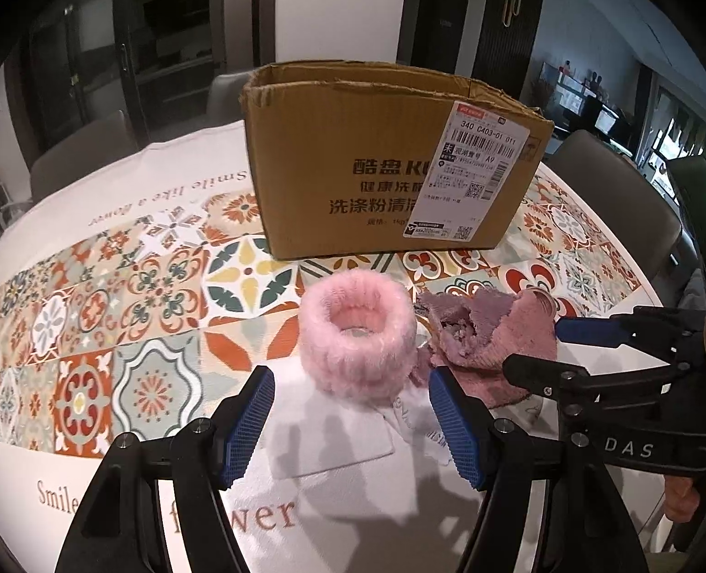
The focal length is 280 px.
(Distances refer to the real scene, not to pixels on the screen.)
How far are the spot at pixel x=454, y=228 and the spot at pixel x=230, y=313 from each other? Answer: 8.1 inches
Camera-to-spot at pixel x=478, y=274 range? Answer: 9.9 inches
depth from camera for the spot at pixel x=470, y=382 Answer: 6.3 inches
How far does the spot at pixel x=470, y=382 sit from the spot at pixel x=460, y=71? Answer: 112.6 inches
